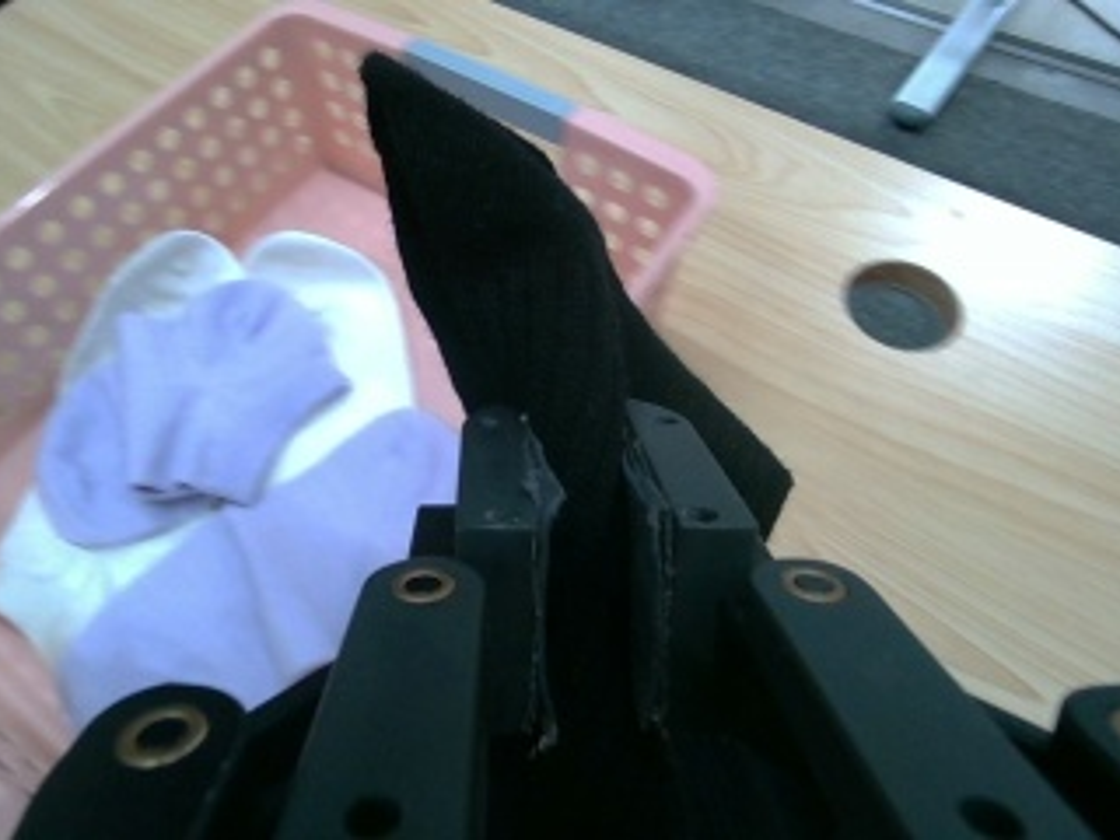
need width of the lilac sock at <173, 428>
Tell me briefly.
The true width of the lilac sock at <173, 428> is 12.1 cm.
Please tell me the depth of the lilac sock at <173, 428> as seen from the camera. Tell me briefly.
From the lens, the lilac sock at <173, 428> is about 29.3 cm away.
